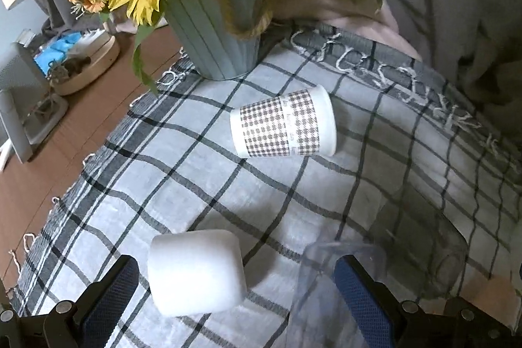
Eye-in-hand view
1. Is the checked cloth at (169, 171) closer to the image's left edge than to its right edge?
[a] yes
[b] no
a
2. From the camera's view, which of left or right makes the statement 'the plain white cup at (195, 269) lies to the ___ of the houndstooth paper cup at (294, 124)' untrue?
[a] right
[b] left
a
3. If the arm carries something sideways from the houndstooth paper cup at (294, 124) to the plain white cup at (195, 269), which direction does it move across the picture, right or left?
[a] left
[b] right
a
